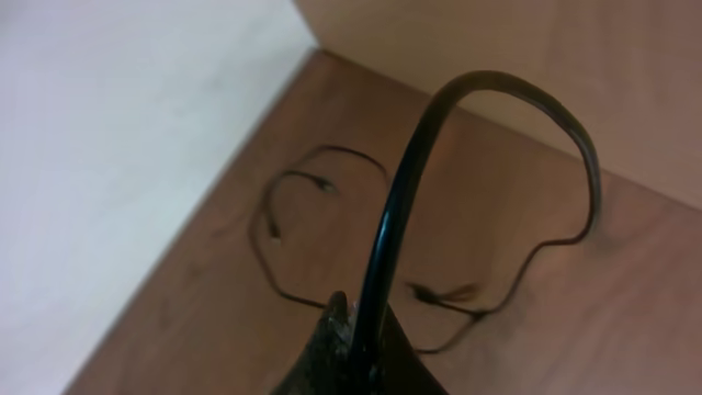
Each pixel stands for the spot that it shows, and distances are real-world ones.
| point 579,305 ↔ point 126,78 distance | 629 mm |
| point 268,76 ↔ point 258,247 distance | 301 mm |
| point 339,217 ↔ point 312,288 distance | 114 mm |
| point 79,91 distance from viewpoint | 427 mm |
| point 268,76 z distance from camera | 632 mm |
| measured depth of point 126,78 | 458 mm |
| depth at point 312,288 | 533 mm |
